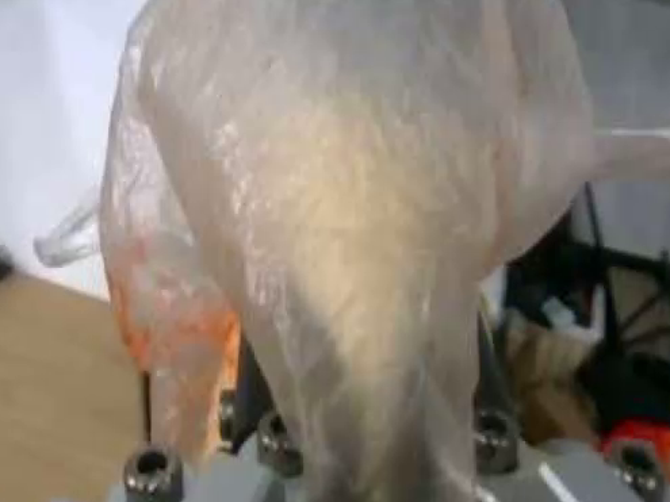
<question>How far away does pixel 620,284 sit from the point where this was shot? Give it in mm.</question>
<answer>2720 mm</answer>
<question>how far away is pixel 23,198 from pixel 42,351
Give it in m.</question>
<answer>0.166 m</answer>
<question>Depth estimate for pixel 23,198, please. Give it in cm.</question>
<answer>80.2 cm</answer>
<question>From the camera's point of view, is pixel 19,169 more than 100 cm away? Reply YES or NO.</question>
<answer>NO</answer>
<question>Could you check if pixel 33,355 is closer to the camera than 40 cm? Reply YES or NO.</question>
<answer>NO</answer>
